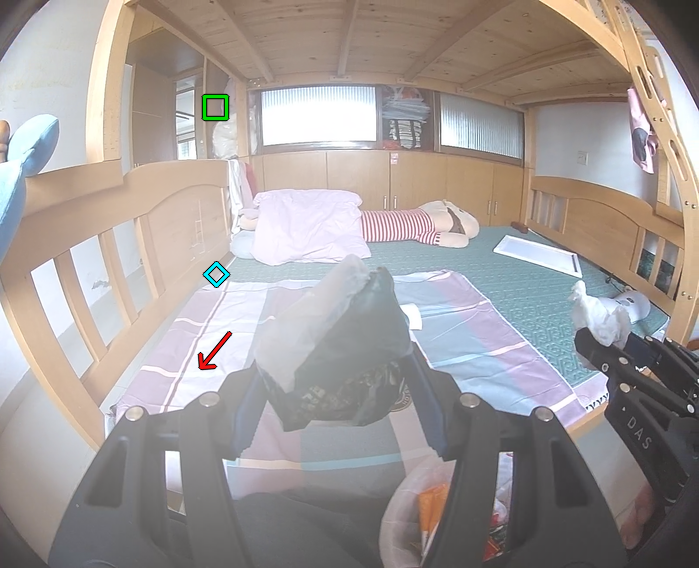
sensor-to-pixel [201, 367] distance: 0.52 meters.
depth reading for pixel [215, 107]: 1.37 meters.
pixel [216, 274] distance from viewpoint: 0.99 meters.
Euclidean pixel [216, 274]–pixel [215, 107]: 1.24 meters.
